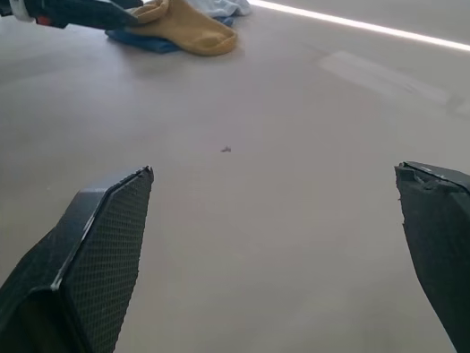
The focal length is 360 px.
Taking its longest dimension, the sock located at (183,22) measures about 15.1 cm.
